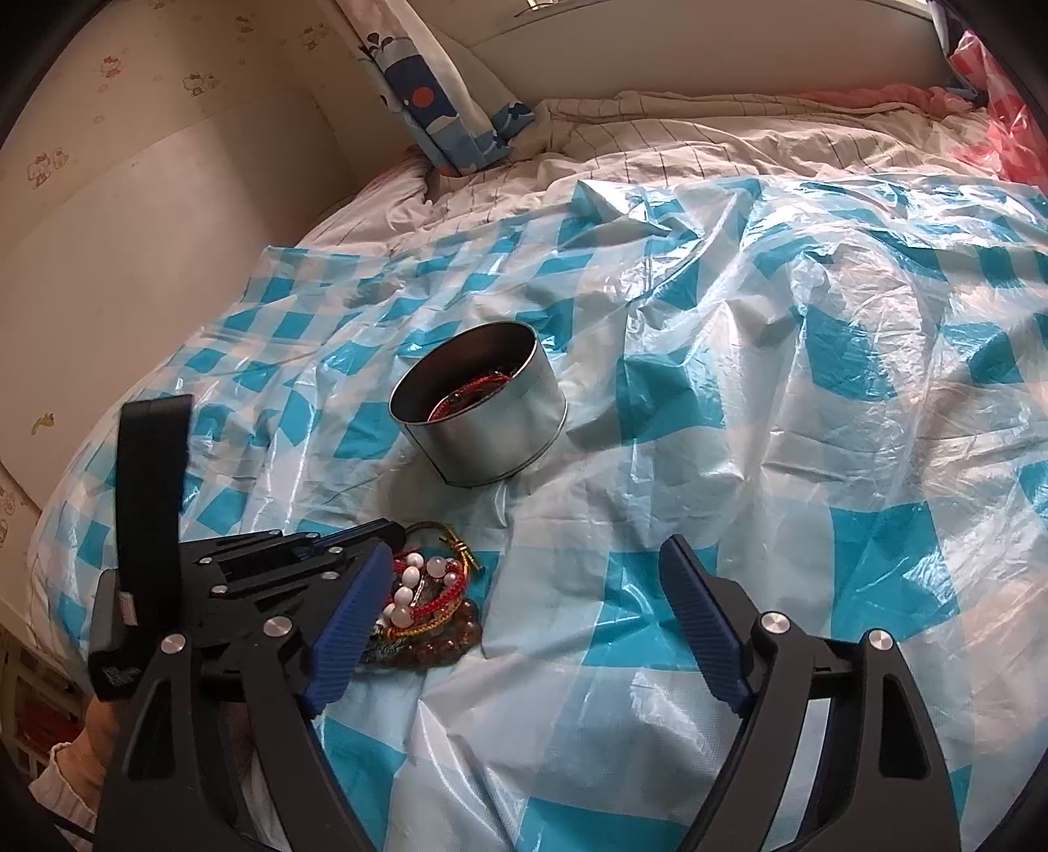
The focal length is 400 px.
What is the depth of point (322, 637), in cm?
6.9
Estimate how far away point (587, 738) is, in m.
0.106
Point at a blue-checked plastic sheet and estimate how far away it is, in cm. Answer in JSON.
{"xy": [802, 377], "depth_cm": 14.6}
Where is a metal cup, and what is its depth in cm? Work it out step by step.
Location: (492, 439)
Edge pixels: (418, 448), (549, 362)
Apparent size = √((549 - 418)² + (448 - 362)²) = 157 px
Actual size ≈ 8.6 cm
Distance = focal length × actual size / apparent size = 400 × 8.6 / 157 = 21.9 cm
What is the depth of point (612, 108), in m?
0.697
